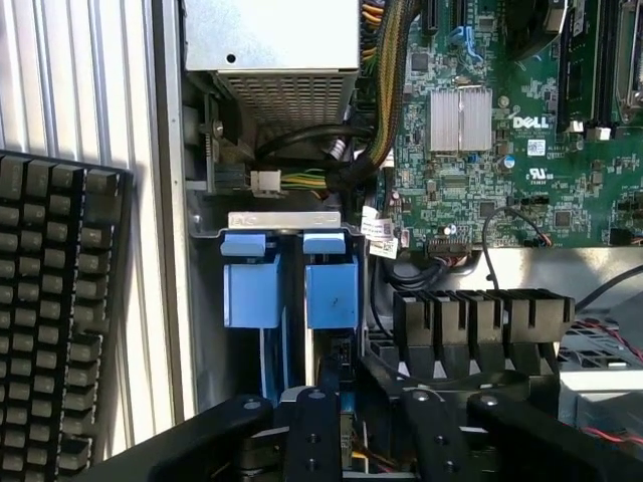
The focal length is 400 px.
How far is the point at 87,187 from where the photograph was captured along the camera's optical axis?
0.28 metres

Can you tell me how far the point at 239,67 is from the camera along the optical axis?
14.2 cm

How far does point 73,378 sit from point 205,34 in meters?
0.27

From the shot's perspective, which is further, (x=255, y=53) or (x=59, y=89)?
(x=59, y=89)

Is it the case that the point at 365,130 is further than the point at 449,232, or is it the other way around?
the point at 449,232

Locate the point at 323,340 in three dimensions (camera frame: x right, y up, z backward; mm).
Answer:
(1, -40, -168)

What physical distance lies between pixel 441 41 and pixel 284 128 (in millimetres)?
141

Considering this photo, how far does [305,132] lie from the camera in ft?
0.68

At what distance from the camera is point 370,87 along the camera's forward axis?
280mm

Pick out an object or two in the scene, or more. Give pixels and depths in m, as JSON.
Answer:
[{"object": "disk", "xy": [332, 290], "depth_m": 0.159}, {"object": "black keyboard", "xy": [50, 311], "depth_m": 0.284}, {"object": "motherboard", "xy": [521, 131], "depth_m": 0.290}]

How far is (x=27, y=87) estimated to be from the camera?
305 mm

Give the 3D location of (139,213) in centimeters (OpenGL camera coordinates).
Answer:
(-14.6, 2.6, -31.6)

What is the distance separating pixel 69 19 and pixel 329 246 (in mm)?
301

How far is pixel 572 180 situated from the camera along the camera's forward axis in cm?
29.4

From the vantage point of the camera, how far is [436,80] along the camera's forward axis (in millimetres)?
285

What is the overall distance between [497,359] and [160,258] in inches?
10.14

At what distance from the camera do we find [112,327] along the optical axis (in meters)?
0.31

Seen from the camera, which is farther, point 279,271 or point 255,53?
point 279,271
